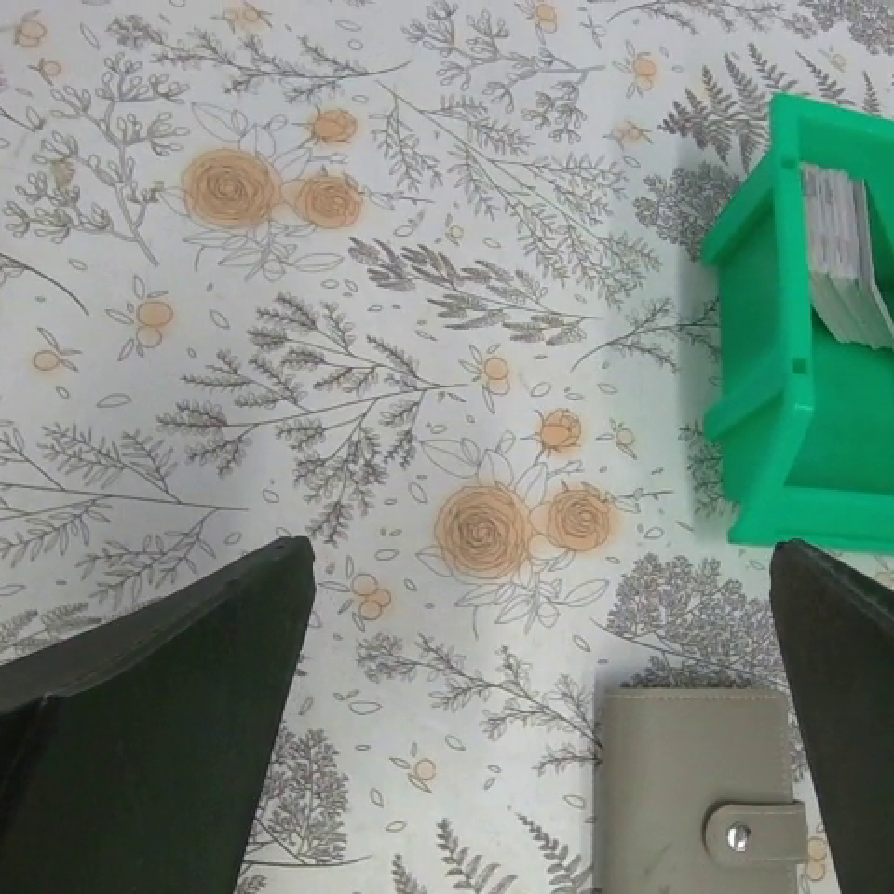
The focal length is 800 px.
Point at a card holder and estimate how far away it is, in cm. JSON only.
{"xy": [701, 820], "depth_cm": 29.6}
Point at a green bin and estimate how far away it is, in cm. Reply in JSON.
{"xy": [889, 457], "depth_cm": 38.4}
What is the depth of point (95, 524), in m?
0.290
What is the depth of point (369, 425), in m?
0.327
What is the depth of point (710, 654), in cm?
33.6
